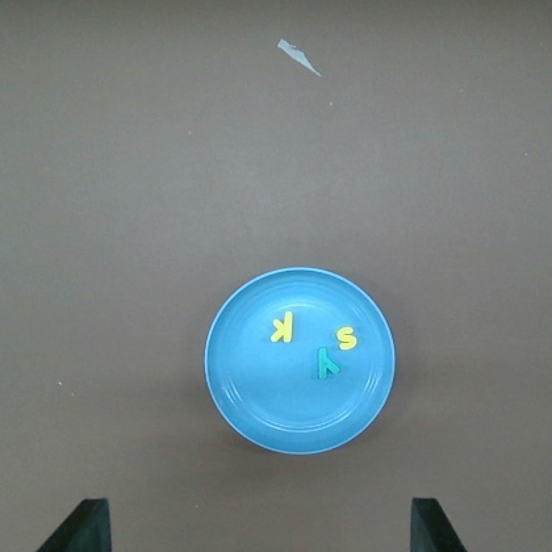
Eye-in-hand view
- the blue plate at (300,351) sideways distance from gripper (cm; use signs: + is right): +1.6
- viewer distance to the blue plate at (300,351) (cm): 54.6
